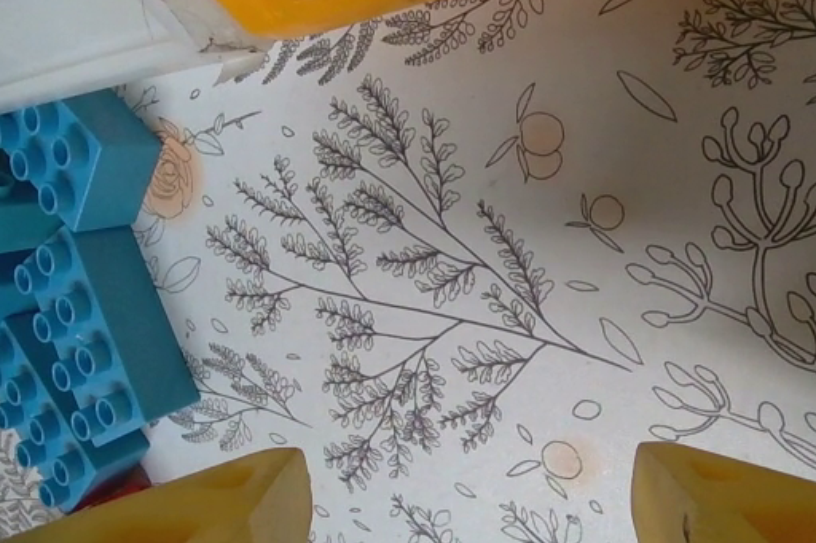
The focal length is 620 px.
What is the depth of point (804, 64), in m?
0.101
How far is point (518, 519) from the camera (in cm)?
14.2
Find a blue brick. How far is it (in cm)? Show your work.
Location: (82, 148)
Edge pixels: (19, 179), (160, 147)
Apparent span = sqrt((160 - 19)^2 + (179 - 147)^2) = 145 px
True span ≈ 4.1 cm
Depth = focal length * true span / apparent span = 620 * 4.1 / 145 = 17.5 cm
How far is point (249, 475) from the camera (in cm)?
8.0
